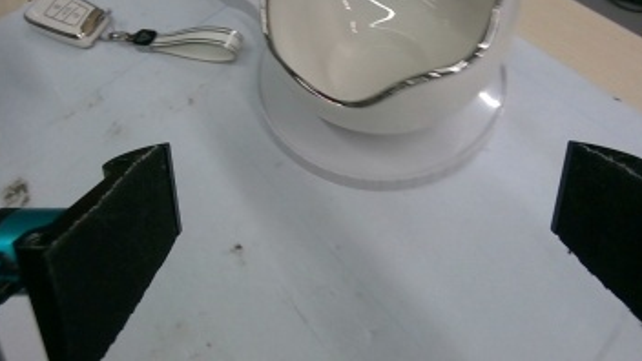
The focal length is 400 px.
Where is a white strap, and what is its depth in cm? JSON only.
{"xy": [196, 42], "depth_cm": 28.4}
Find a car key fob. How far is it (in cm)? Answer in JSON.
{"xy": [68, 13], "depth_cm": 31.4}
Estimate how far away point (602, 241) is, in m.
0.081
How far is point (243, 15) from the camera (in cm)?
32.1
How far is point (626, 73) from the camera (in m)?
0.289
